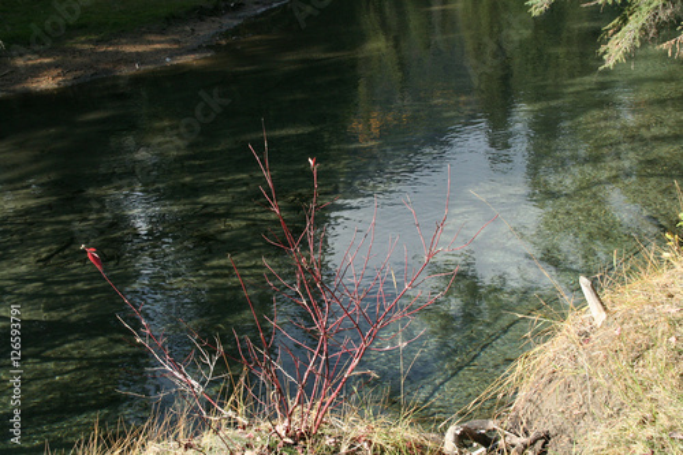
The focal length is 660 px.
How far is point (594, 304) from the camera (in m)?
3.777
